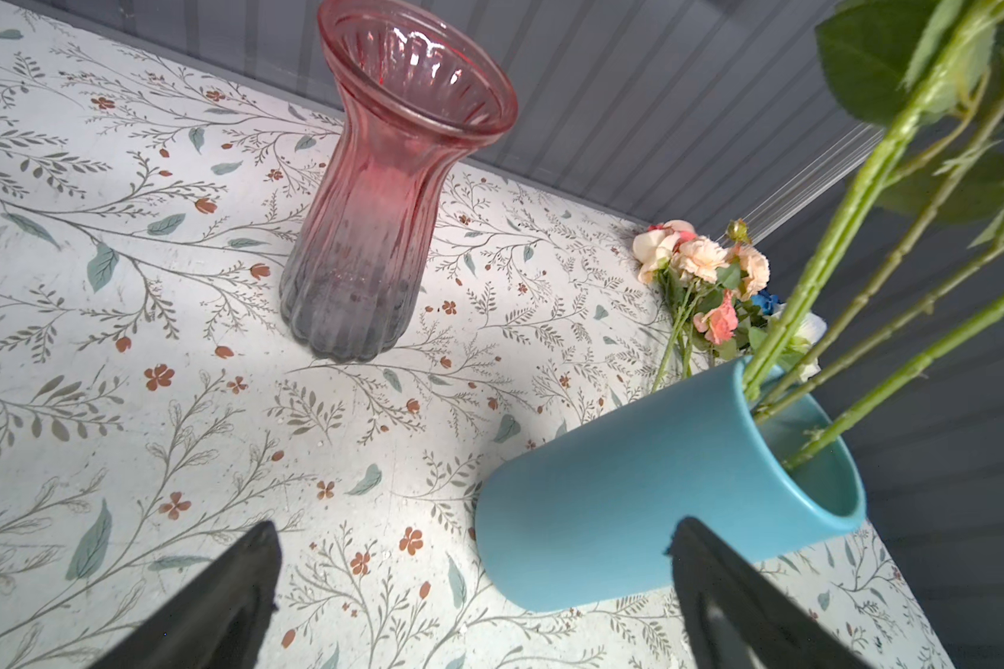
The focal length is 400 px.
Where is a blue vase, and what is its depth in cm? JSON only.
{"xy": [579, 510], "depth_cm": 20.8}
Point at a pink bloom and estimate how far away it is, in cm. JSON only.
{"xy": [718, 322], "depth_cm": 53.5}
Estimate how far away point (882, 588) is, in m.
0.473
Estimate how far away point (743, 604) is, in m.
0.071
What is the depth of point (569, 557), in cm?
21.7
